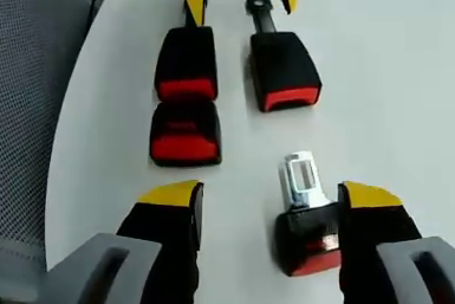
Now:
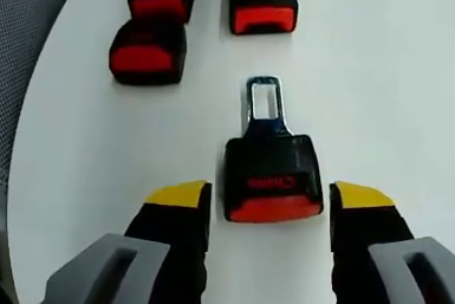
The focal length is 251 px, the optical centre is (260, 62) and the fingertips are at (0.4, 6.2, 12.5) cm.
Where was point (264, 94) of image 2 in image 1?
[300, 169]
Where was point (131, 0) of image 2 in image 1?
[158, 83]
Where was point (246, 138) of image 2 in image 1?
[292, 212]
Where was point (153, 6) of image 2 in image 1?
[182, 89]
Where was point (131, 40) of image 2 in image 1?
[171, 128]
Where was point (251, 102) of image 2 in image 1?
[290, 178]
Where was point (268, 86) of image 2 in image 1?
[303, 161]
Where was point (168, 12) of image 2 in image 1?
[198, 95]
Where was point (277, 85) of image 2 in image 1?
[310, 159]
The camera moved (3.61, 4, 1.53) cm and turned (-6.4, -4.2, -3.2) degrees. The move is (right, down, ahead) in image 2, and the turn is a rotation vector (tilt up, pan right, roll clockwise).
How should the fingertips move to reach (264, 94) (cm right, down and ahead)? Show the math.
Match in image 1: (300, 169)
Lens distortion: small
With the camera's turn undone = (300, 169) rotated by (6.4, 4.2, 3.2) degrees = (312, 141)
Parallax in x = 312 − 264 = 48 px
Pixels from centre = 312 − 260 = 52 px
Depth = (focal length × move right − pixels from centre × move ahead) / parallax = (251 × 3.61 − 52 × 1.53) / 48 = (906.11 − 79.56) / 48 = 826.55 / 48 = 17.2 cm
Right of the camera = (x − centre x) × depth / focal length = (264 − 260) × 17.2 / 251 = 0.3 cm
Down from the camera = (y − centre y) × depth / focal length = (94 − 62) × 17.2 / 251 = 2.2 cm
From the fingertips = (right, down, depth) − fingertips = (0.3, 2.2, 17.2) − (0.4, 6.2, 12.5) = (-0.1, -4.0, 4.7) cm
Between the fingers? no
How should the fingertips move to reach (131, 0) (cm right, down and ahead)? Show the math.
Match in image 1: (158, 83)
Lens distortion: too large to triangulate
Estimated depth ≈ 17.6 cm
Right of the camera ≈ -10.2 cm
Down from the camera ≈ -4.9 cm
From the fingertips = (right, down, depth) − fingertips = (-10.2, -4.9, 17.6) − (0.4, 6.2, 12.5) = (-10.6, -11.1, 5.1) cm
Between the fingers? no
